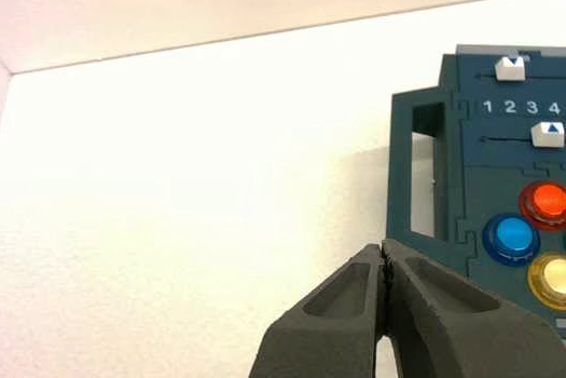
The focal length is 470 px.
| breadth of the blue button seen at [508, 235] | 3.1 cm |
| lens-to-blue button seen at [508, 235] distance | 26.5 cm |
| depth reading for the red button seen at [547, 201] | 27.5 cm |
